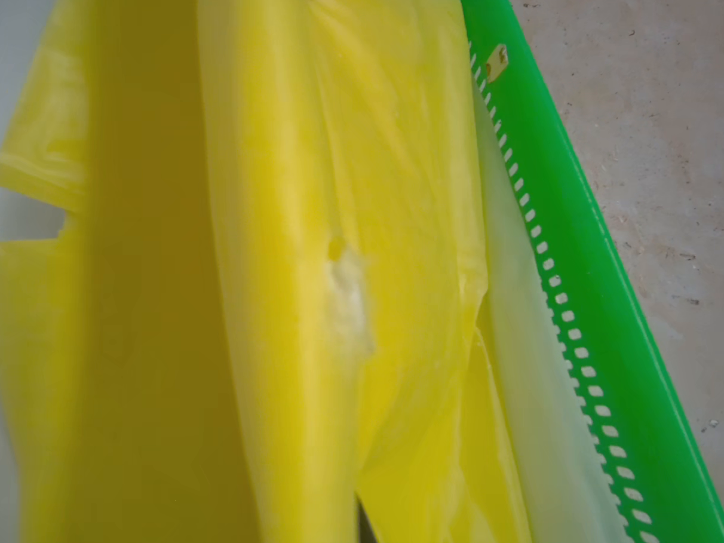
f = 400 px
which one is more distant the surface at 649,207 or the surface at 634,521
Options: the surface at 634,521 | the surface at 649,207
the surface at 649,207
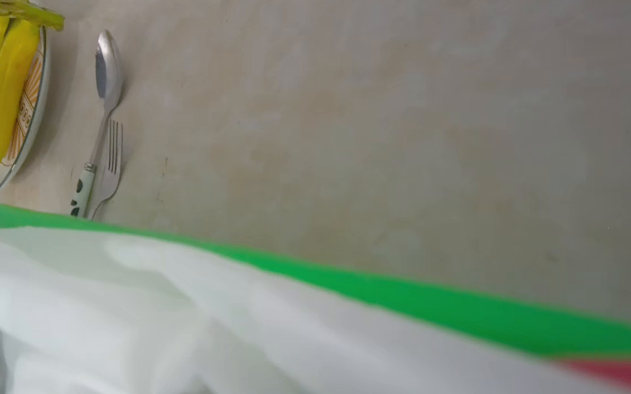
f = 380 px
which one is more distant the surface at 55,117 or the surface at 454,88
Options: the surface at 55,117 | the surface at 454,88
the surface at 55,117
